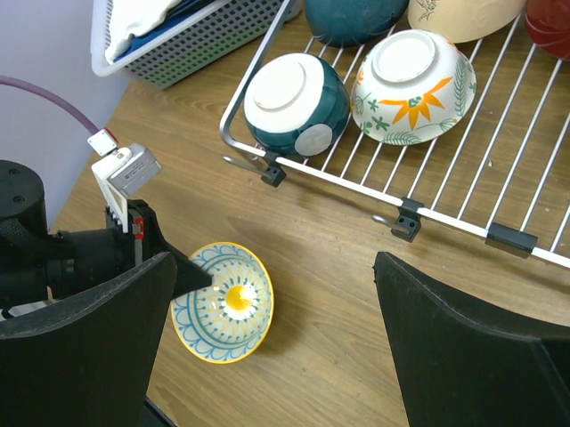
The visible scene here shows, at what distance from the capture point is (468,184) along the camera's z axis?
348mm

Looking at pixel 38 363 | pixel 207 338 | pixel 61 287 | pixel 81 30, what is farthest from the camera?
pixel 81 30

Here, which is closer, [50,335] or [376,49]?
[50,335]

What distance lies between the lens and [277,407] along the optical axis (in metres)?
0.364

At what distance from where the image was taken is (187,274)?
1.234 feet

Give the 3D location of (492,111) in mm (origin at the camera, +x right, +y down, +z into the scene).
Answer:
(212, -107, 358)

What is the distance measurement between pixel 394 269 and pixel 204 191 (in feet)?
1.332

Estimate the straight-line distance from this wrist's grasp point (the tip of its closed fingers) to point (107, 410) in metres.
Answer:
0.077

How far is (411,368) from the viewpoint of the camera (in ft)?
0.350

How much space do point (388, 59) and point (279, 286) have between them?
0.261m

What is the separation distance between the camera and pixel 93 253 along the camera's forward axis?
297 mm

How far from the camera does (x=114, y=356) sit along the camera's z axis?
9.8 cm

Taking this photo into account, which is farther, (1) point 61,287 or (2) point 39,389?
(1) point 61,287

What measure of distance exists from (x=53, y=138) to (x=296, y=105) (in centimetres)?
52.4

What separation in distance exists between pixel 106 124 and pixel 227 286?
435mm

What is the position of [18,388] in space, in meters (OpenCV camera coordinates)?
(-0.050, 0.032, 0.064)

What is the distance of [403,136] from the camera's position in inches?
13.16

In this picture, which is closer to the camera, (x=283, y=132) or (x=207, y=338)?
(x=283, y=132)

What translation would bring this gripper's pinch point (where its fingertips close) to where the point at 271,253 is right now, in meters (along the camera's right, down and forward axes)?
(-0.013, 0.027, 0.271)

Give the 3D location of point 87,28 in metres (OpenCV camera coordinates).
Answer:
(-0.355, -0.333, 0.614)

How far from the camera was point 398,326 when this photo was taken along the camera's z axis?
0.385ft

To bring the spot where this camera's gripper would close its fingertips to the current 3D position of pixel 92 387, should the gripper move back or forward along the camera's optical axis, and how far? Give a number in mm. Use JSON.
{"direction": "back", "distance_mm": 62}

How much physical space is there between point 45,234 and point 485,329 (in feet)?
0.955

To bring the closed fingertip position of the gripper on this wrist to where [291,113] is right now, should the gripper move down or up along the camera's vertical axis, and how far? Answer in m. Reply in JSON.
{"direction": "up", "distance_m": 0.119}

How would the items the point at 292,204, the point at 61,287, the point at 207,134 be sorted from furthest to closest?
the point at 207,134
the point at 292,204
the point at 61,287

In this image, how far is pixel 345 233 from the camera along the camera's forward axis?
38.8 centimetres

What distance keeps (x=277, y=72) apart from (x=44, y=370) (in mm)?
333
